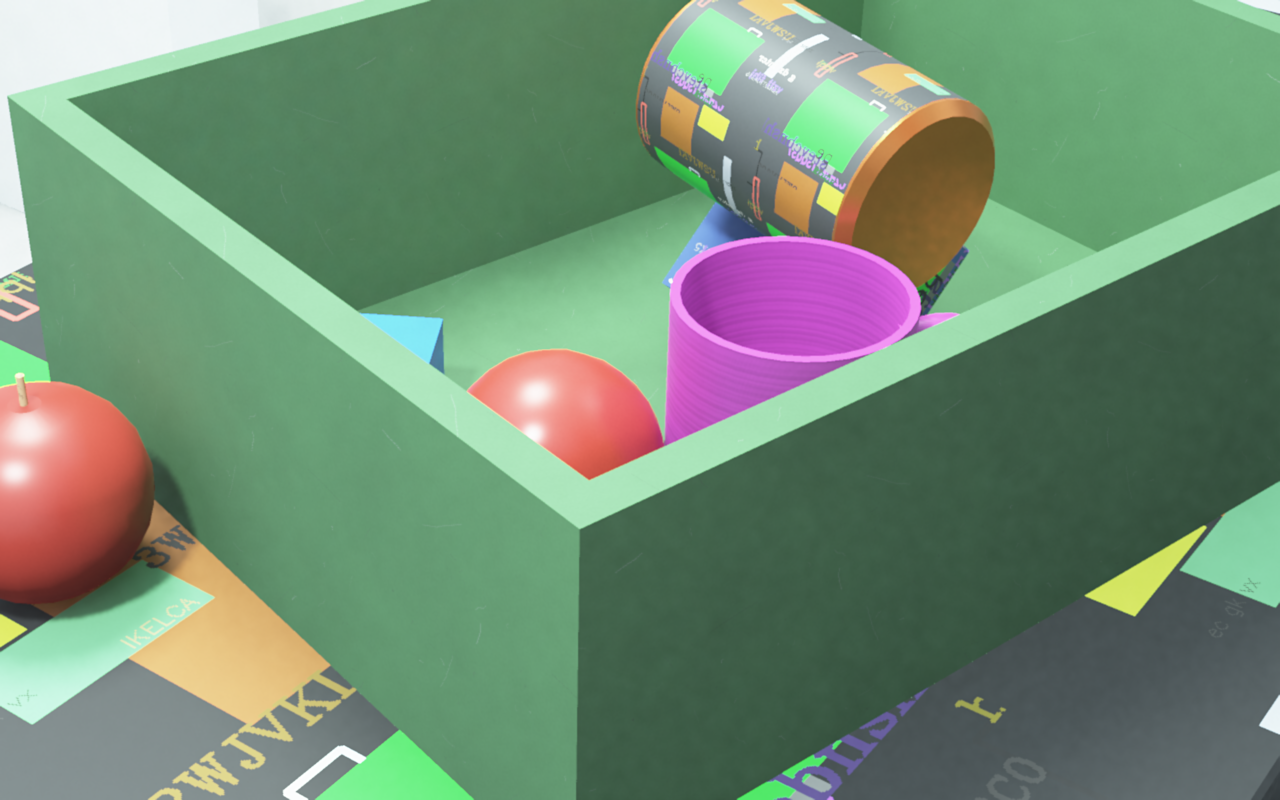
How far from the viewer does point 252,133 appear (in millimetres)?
726

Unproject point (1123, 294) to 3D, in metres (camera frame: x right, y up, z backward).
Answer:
(0.139, 0.030, -0.596)

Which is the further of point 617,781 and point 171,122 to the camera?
point 171,122

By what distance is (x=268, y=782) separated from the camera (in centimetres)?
58.1

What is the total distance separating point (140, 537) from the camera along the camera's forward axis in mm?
638

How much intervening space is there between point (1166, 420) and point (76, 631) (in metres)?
0.34

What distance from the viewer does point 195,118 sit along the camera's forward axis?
70.8cm

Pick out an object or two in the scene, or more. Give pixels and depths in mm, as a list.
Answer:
- can [815, 133]: 669 mm

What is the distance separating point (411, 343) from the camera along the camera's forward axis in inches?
27.96

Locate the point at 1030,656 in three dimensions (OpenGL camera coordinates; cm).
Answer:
(12.0, -7.9, -63.6)

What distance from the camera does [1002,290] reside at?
0.82m

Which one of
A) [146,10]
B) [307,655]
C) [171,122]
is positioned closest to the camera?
[307,655]

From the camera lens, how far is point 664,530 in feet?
1.66

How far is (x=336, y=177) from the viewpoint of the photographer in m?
0.76

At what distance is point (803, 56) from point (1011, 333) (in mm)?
161

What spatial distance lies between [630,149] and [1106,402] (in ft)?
0.97

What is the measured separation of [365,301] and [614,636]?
31.6 cm

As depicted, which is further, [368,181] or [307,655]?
[368,181]
